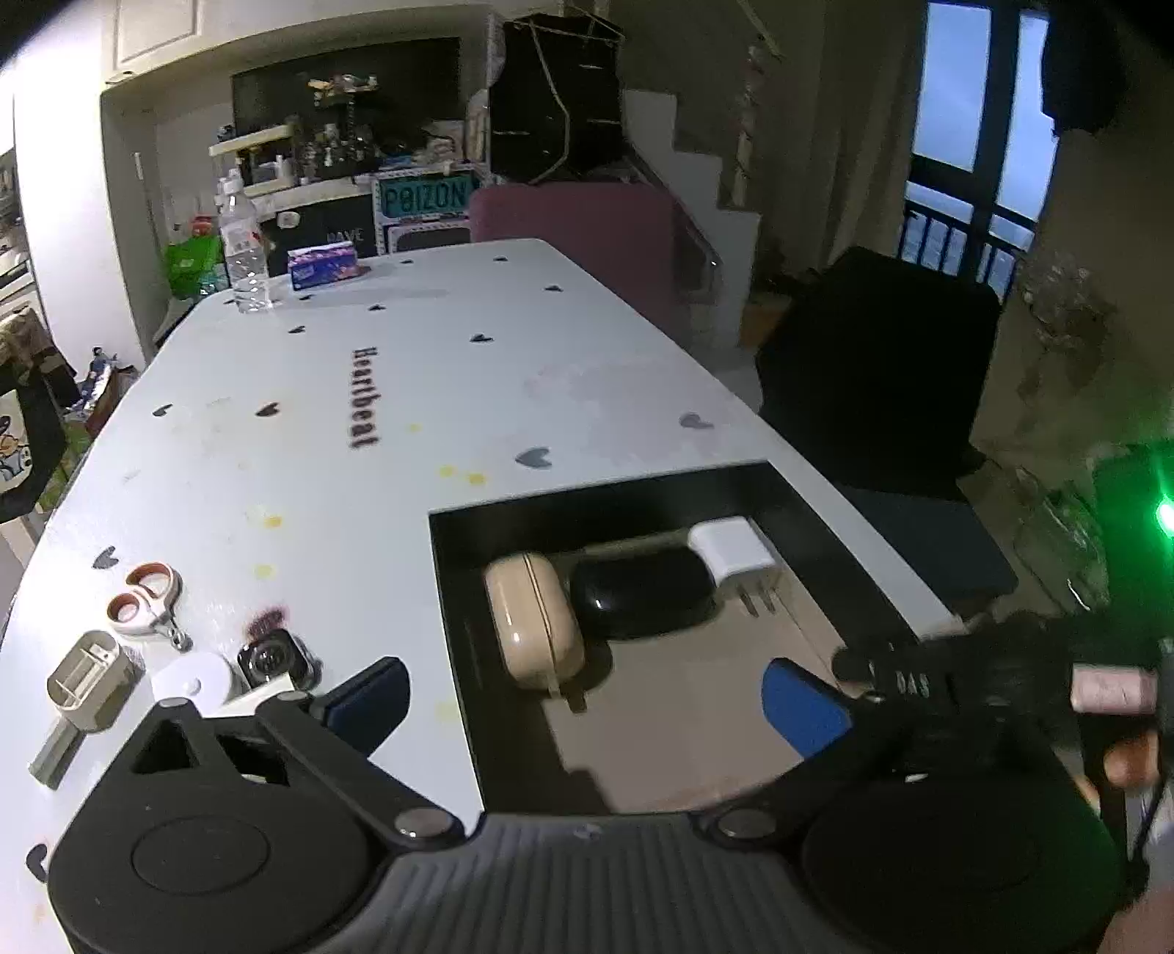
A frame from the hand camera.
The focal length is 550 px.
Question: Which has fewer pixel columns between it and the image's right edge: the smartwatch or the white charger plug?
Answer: The white charger plug.

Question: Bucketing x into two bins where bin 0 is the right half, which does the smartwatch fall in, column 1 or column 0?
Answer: Column 1.

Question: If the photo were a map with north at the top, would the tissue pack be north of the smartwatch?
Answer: Yes.

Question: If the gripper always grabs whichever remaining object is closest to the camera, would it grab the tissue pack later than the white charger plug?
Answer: Yes.

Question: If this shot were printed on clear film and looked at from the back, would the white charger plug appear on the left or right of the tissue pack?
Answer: Left.

